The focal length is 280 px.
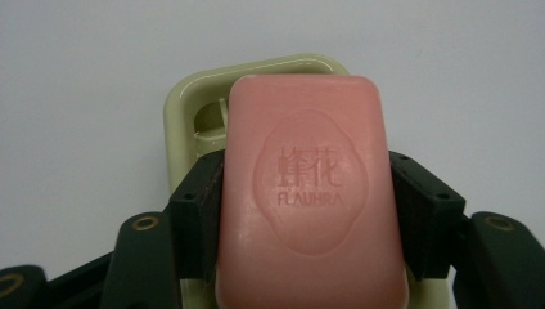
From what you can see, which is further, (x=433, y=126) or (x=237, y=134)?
(x=433, y=126)

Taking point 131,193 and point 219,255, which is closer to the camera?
point 219,255

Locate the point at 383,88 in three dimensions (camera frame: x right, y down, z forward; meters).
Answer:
(0.066, -0.038, 0.162)

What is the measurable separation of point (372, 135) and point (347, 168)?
0.012 metres

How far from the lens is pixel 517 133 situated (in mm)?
150

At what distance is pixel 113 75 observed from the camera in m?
0.162

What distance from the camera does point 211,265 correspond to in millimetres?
73

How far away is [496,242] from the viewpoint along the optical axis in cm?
5.7

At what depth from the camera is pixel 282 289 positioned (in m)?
0.063

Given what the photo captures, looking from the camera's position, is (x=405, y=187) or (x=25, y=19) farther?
(x=25, y=19)

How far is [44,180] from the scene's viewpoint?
13.4 centimetres

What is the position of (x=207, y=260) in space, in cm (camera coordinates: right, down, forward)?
(-1.6, 2.7, 7.1)

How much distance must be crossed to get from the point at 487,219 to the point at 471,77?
13.9cm

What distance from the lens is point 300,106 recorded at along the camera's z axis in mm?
76

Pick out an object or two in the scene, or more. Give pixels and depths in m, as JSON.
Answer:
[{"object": "pink soap bar", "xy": [309, 193], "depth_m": 0.068}, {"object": "cream soap dish", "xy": [192, 103], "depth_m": 0.124}]

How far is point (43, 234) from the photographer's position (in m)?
0.123

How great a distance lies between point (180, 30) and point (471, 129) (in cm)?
18.3

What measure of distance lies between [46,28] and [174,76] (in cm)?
9.5
